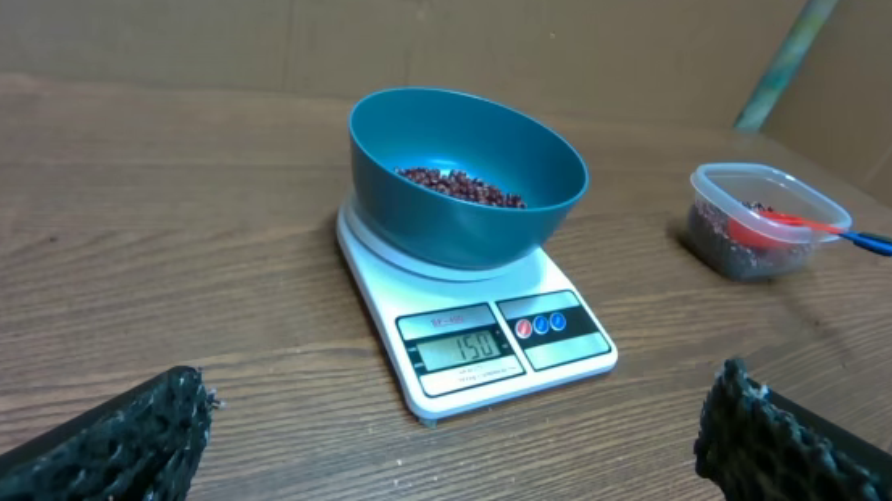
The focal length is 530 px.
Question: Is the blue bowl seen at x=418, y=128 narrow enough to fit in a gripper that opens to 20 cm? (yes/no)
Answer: yes

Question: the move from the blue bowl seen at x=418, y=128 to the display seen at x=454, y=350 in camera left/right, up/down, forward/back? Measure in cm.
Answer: right 3.1, then down 15.1, then back 11.0

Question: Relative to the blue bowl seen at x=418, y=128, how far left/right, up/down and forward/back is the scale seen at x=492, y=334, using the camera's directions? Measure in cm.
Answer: right 5.5, then down 14.6, then back 9.1

